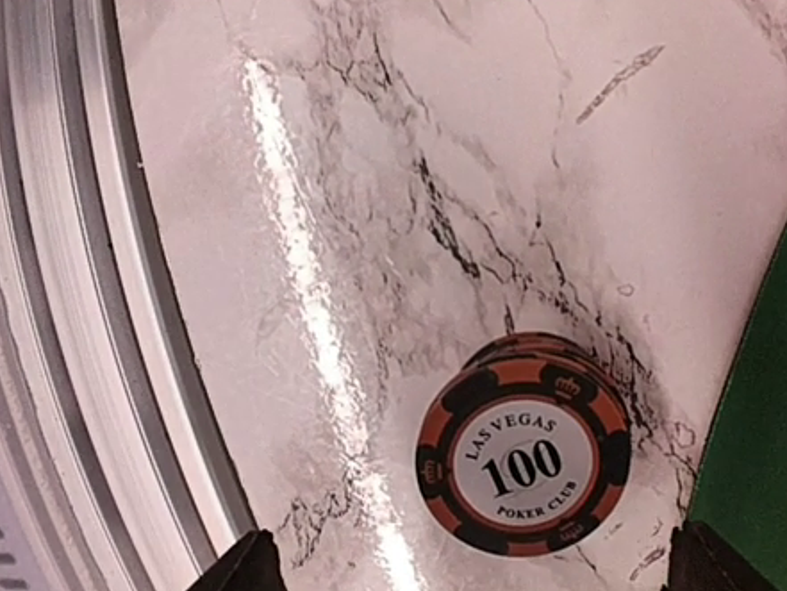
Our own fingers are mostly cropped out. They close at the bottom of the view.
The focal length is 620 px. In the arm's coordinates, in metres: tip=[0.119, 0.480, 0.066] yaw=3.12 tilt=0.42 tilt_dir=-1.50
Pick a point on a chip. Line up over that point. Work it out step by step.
Chip: pixel (523, 443)
Going straight down, the gripper lands at: (480, 528)
Offset right in the picture ≈ 0.008 m
Offset up in the picture ≈ 0.017 m
Picture right, in the arm's axes = (cos(yaw), sin(yaw)) = (cos(3.12), sin(3.12)) = (-1.000, 0.022)
Picture up, in the arm's axes = (-sin(yaw), cos(yaw)) = (-0.022, -1.000)
Move = offset right × picture right + offset up × picture up = 0.008 × (-1.000, 0.022) + 0.017 × (-0.022, -1.000) = (-0.008, -0.017) m
New position = tip + move = (0.119, 0.480) + (-0.008, -0.017) = (0.111, 0.463) m
Length of the move = √((-0.008)² + (-0.017)²) = 0.019 m
Lined up already (within 0.02 m)? 0.019 < 0.02, so yes
